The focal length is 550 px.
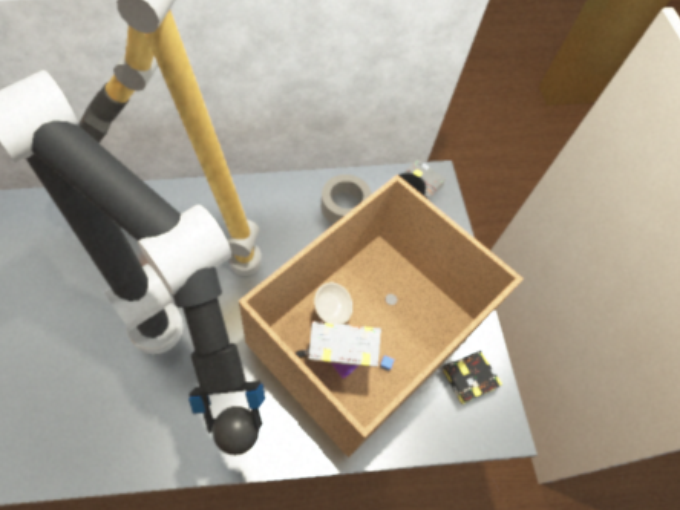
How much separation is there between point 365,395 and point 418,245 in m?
0.327

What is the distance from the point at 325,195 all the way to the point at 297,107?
252 millimetres

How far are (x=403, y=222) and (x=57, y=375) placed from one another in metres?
0.766

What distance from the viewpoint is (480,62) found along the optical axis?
254.2 cm

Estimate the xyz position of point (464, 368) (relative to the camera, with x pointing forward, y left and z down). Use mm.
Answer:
(1117, -244, 223)

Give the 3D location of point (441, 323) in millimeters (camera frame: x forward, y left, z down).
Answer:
(1183, -212, 144)

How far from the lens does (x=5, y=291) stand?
111.8cm

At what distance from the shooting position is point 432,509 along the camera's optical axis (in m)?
1.646

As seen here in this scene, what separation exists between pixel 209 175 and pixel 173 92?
18.4 centimetres

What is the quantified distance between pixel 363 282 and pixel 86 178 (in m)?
0.684

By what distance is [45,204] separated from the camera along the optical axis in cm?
122.6

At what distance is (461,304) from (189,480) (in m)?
0.646

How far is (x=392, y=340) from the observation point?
115.4 cm

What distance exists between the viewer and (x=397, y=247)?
1242 mm

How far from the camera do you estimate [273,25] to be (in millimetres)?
1116

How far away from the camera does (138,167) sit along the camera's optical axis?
145.0 centimetres

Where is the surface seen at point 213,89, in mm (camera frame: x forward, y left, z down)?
(1244, 292, -383)

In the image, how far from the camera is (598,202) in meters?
1.320
